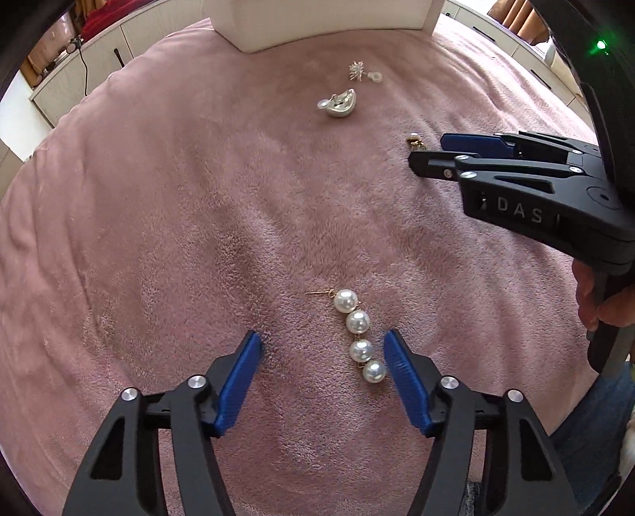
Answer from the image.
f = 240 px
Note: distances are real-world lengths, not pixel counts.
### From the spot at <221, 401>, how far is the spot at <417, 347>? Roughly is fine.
9 centimetres

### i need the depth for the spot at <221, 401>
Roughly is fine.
About 7 centimetres from the camera.

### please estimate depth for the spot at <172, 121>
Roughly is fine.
Depth: 14 centimetres.

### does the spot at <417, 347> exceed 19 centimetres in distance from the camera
No

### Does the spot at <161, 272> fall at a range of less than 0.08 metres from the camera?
No

